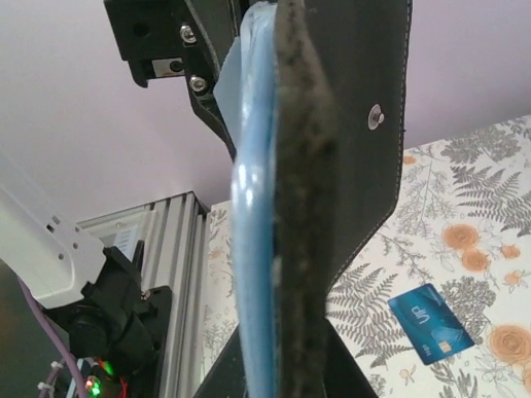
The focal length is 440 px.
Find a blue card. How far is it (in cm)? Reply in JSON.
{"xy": [432, 327], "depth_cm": 45.0}
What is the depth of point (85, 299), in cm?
40.7
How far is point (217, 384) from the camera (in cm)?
6.5
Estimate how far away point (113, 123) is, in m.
0.68
